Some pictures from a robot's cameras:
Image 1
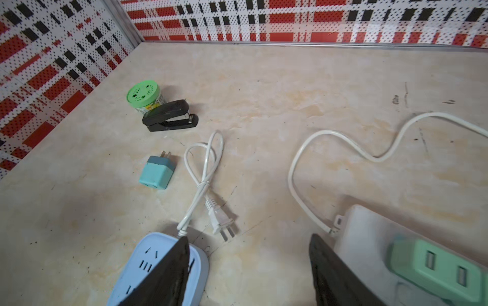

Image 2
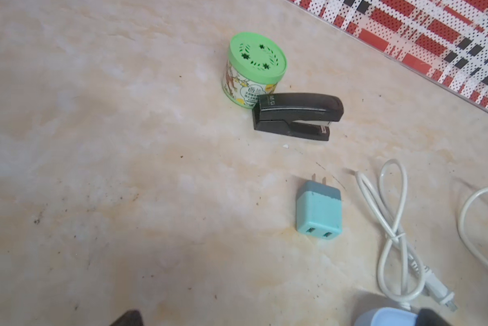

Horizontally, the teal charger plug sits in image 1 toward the left.
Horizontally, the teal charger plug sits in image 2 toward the right.
